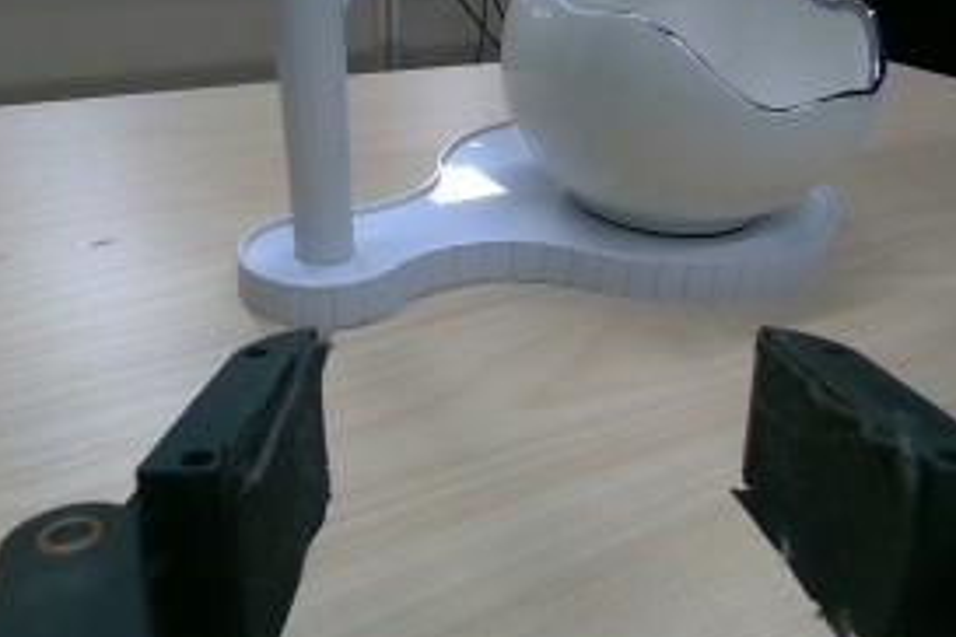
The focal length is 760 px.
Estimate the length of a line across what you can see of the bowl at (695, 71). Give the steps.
Physical span ≈ 12.2 cm
Edges: (512, 2), (847, 154)
Span in pixels = √((847 - 512)² + (154 - 2)²) = 368 px
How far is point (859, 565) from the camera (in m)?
0.076
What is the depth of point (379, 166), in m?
0.360
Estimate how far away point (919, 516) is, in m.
0.068
